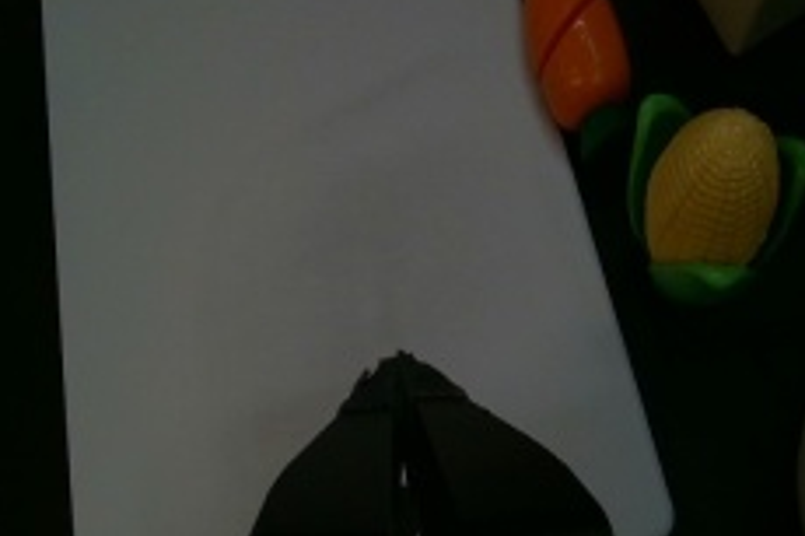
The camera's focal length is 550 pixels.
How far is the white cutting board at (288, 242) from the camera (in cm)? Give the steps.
Physical size ≈ 27.5 cm
Opposite edges: (65, 310), (564, 160)
Size in pixels = sqrt((564 - 65)^2 + (310 - 160)^2) = 521 px
Depth = focal length * physical size / size in pixels = 550 * 27.5 / 521 = 29.0 cm
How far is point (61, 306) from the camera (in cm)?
31.2
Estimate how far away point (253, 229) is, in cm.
29.0
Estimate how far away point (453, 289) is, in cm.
25.5
